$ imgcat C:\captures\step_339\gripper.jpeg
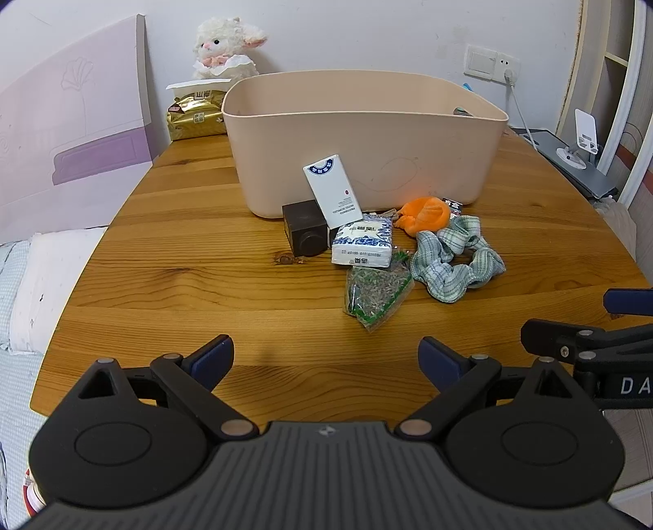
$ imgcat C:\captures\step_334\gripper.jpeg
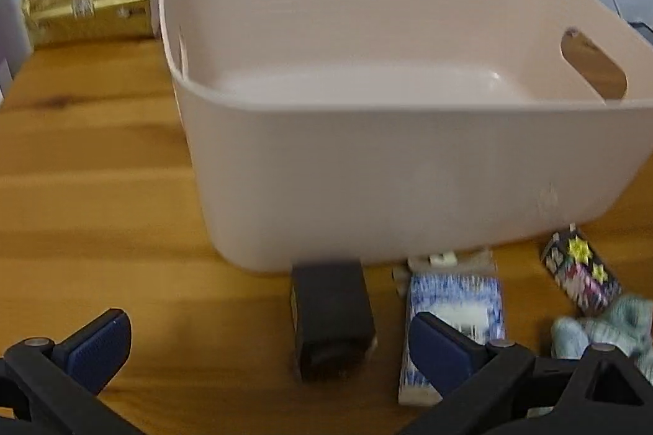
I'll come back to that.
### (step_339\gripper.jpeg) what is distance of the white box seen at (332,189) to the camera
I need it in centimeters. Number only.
24.8

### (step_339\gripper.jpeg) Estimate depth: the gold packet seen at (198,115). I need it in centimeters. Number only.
45.8

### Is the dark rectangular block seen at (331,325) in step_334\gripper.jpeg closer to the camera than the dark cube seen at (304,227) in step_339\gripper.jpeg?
Yes

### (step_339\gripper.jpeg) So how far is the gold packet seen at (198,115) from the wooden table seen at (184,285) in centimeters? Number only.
36.6

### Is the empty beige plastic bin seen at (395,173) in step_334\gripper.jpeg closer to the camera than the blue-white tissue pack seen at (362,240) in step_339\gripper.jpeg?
Yes

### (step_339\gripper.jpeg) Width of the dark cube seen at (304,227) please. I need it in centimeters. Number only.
3.5

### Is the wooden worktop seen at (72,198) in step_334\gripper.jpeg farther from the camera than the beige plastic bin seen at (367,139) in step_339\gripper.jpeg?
Yes

